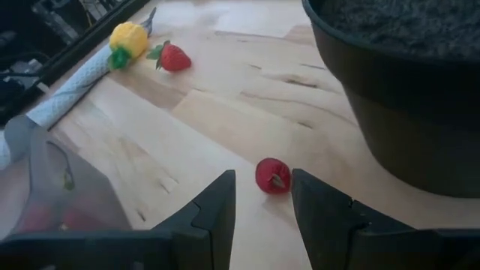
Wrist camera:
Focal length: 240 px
<question>Forward distance along the tool axis, fingertips to the strawberry seen at (174,60)?</question>
<answer>20.0 centimeters</answer>
<question>does the tool need to go right to center on the plant pot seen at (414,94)</question>
<answer>yes</answer>
<question>In the wrist cam, what up/down offset separates the end effector's pointing axis from the plant pot?</question>
<answer>up 4.3 centimeters</answer>
<question>How far left/right must the TCP travel to sit in line with the strawberry seen at (174,60)?</question>
<answer>left 8.8 centimeters</answer>
